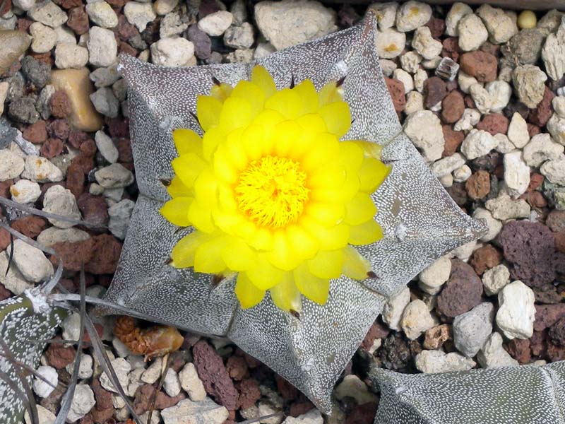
* **the brown stone at (78, 97) - width (cm):** 1
* **the brown stone at (78, 97) or the yellow flower at (275, 191) farther away:** brown stone
* **the yellow flower at (275, 191)_width (cm):** 5
* **the flower center at (272, 191) distance to camera (cm):** 24
* **length of the brown stone at (78, 97) (cm):** 2
* **distance between the dried brown flower remnant at (147, 338) and the yellow flower at (275, 191) (cm):** 8
* **gripper opening for the dried brown flower remnant at (147, 338) (cm):** 1
